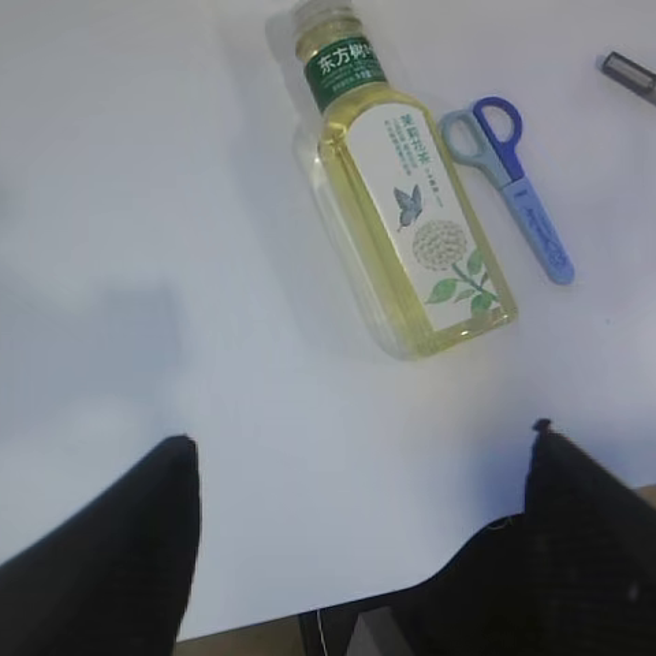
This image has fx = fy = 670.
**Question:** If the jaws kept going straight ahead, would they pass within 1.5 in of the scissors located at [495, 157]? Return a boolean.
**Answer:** False

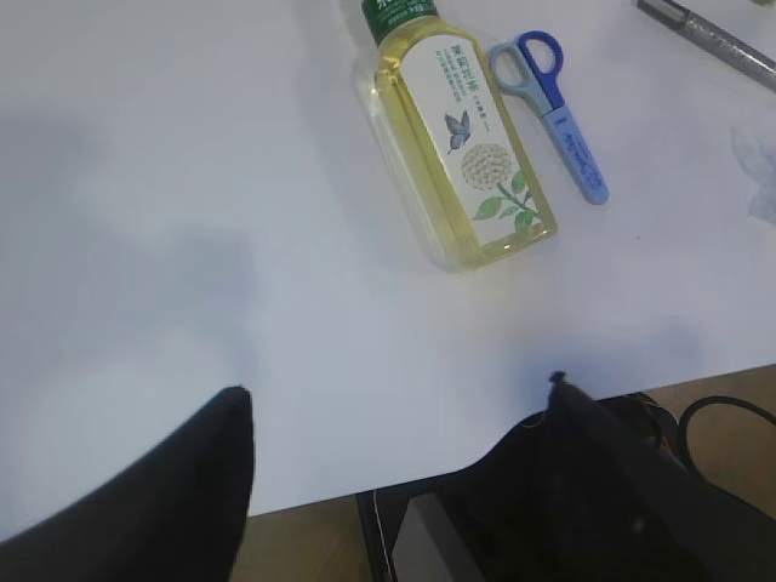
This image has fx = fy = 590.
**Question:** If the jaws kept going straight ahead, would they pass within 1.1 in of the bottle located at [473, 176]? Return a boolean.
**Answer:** False

